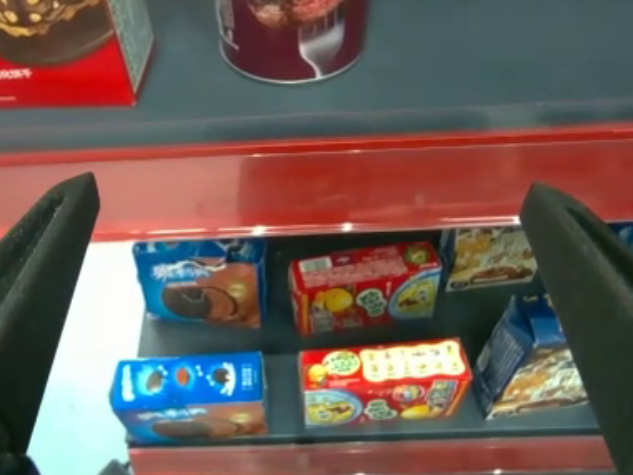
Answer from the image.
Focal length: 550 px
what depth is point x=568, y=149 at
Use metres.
0.223
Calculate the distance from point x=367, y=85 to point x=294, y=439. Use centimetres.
41.4
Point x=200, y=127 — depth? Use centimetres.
21.9
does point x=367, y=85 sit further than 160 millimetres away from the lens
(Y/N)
Y
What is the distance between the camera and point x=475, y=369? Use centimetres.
58.6
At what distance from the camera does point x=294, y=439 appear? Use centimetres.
54.7
